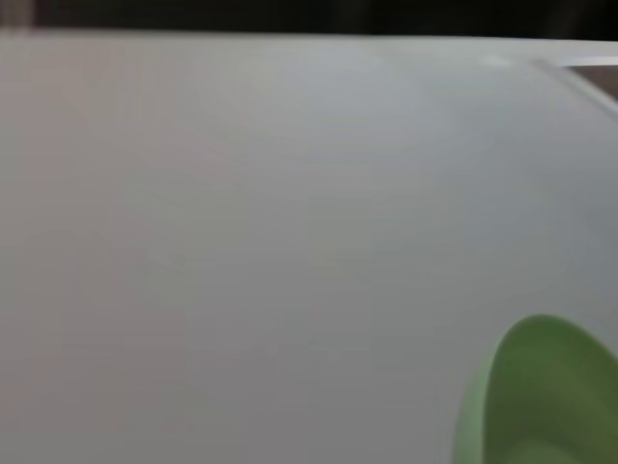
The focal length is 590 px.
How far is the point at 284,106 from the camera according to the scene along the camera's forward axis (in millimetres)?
839

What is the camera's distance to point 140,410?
0.46 m

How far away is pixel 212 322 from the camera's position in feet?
1.75

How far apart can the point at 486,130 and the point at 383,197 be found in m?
0.29

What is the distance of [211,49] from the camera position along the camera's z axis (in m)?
0.91

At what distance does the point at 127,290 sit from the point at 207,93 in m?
0.37

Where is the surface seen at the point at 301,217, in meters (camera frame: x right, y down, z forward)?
(-0.001, -0.020, 0.670)

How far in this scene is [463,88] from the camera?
102.3cm

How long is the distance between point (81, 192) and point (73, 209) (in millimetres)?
27

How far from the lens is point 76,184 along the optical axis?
2.055 feet

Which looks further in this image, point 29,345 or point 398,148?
point 398,148

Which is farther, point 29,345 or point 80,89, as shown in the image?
point 80,89

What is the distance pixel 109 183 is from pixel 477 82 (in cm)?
69.8

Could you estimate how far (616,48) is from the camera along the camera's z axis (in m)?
1.36

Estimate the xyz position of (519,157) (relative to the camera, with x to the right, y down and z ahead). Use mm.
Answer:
(328, -117, 895)

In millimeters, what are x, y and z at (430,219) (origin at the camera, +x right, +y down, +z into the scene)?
(157, -18, 726)

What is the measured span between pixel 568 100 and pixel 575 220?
1.248 ft

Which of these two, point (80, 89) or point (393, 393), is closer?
point (393, 393)

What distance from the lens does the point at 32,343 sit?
477 mm

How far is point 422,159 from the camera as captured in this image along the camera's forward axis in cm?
82.2

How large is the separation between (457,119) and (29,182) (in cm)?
63.1
